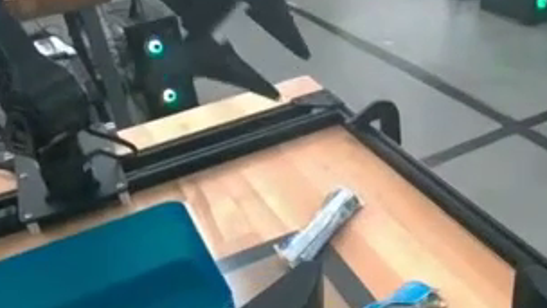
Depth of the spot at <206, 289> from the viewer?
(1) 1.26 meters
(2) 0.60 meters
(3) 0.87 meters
2
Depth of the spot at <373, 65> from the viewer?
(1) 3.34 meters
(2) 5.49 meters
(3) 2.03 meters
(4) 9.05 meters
1
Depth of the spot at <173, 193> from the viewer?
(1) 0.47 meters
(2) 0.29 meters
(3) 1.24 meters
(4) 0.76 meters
4
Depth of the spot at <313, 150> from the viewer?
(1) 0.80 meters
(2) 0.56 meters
1
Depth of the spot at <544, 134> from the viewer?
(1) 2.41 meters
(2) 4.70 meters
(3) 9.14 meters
1
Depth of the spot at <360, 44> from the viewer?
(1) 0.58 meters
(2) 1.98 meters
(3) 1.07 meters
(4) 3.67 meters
4
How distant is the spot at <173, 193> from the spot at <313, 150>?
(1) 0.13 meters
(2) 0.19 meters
2
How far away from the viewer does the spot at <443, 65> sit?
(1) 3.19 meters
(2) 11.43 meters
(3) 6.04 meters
1
